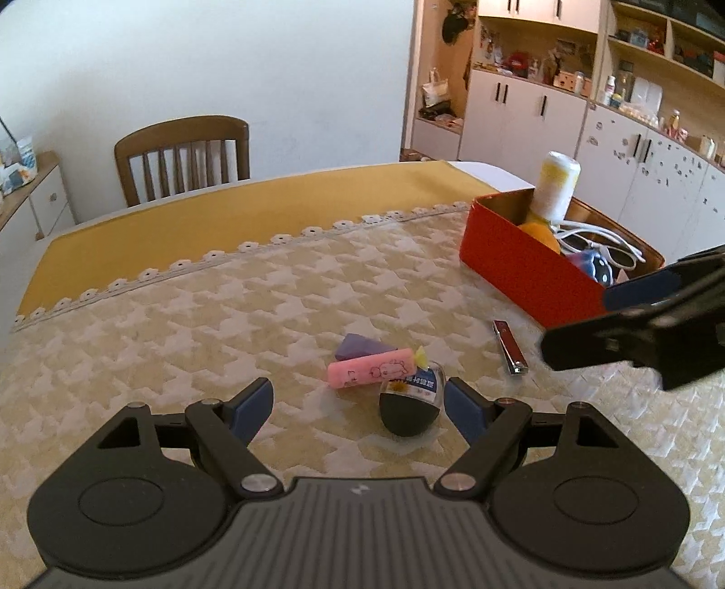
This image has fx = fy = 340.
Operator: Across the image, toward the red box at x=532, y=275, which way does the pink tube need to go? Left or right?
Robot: right
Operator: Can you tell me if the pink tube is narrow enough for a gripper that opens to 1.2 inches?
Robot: yes
